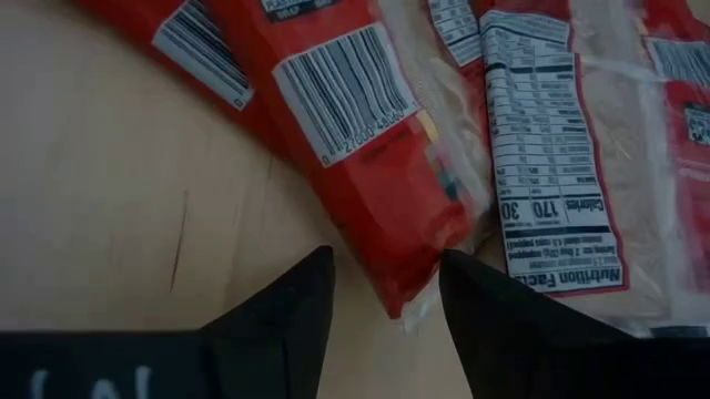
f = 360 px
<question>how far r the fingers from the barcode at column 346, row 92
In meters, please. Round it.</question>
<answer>0.05 m</answer>
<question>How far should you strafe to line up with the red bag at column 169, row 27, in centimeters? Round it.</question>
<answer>6 cm left</answer>
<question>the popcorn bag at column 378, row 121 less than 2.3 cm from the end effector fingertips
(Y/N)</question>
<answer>N</answer>
